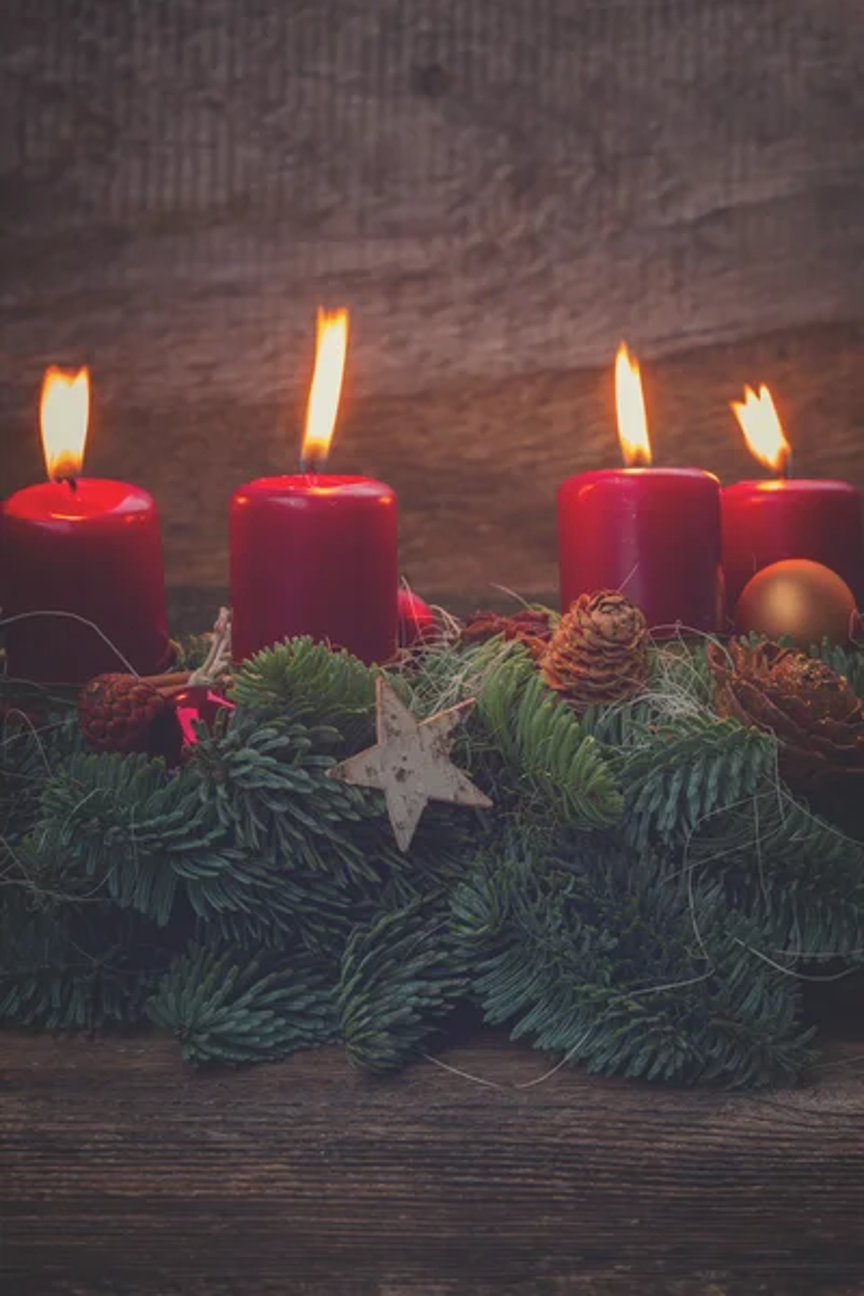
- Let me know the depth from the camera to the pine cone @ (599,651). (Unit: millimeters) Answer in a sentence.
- The distance between the lens and the pine cone @ (599,651) is 708 millimeters.
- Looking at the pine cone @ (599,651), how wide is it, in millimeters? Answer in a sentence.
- The physical width of the pine cone @ (599,651) comes out to 35 millimeters.
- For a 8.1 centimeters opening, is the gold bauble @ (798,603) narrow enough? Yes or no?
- Yes.
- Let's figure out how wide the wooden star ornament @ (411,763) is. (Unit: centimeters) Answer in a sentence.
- The wooden star ornament @ (411,763) measures 5.5 centimeters across.
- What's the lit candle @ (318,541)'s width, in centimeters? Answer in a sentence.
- Edge to edge, the lit candle @ (318,541) spans 6.0 centimeters.
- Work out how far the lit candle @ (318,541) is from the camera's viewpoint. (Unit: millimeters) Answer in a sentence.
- The estimated depth of the lit candle @ (318,541) from the camera is 725 millimeters.
